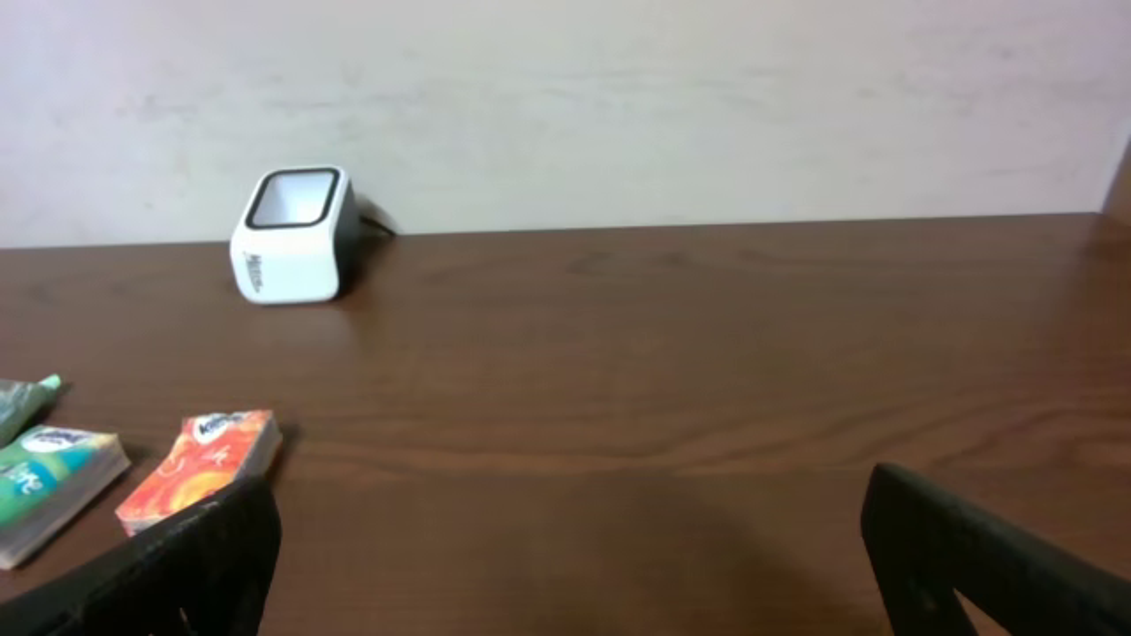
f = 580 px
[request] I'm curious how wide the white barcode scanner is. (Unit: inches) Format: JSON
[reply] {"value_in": 4.0}
